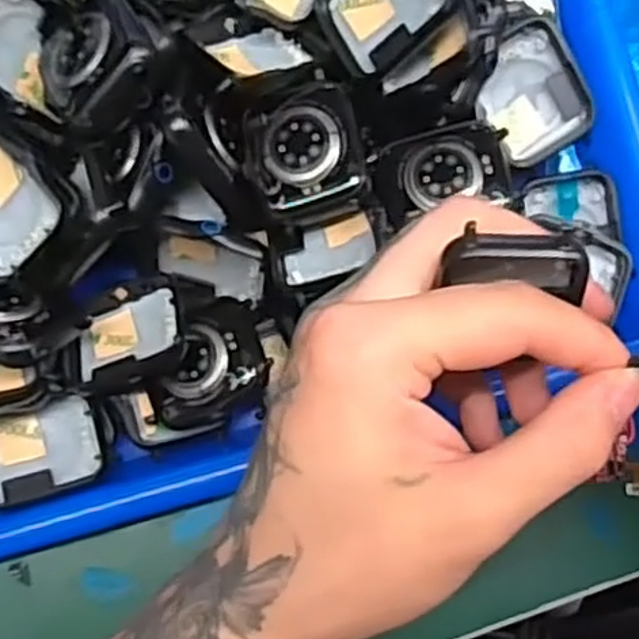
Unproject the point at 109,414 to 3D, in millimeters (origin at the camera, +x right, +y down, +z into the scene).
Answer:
(-71, 34, 302)

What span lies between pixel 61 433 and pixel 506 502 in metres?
0.169

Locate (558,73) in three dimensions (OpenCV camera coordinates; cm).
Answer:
(8.5, -8.5, 30.5)

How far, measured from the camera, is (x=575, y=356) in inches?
8.04

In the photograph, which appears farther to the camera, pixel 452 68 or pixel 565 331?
pixel 452 68

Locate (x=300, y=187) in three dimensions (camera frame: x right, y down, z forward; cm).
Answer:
(-0.5, -4.0, 28.3)

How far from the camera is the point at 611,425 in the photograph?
0.662 ft

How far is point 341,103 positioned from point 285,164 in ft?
0.087

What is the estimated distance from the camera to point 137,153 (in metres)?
0.291

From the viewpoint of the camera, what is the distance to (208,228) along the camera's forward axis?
28.7 centimetres

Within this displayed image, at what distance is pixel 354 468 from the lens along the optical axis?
0.191 metres

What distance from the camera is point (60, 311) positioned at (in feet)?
0.966

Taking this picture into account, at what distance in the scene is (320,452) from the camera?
7.64 inches

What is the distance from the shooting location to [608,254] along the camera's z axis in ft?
1.001

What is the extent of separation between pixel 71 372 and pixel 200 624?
114 mm

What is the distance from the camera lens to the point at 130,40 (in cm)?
28.0

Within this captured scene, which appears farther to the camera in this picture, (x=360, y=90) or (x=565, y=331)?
(x=360, y=90)

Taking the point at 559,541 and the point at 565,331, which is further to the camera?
the point at 559,541

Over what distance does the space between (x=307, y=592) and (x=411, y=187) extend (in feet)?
0.474

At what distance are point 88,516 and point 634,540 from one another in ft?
0.646

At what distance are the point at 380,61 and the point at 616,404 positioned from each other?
0.149 metres
